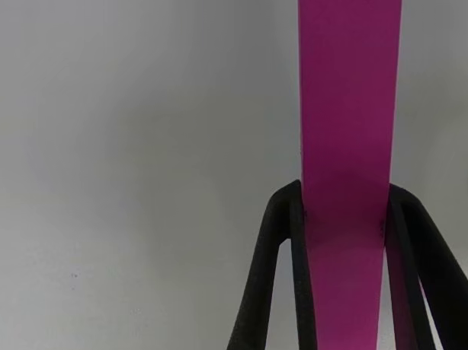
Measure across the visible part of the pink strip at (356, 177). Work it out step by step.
True span ~ 2.0 cm
Edges: (302, 177), (389, 177)
Span in pixels = 389 - 302 = 87 px
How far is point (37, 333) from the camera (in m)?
0.15
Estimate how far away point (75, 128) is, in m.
0.14
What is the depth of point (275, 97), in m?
0.14
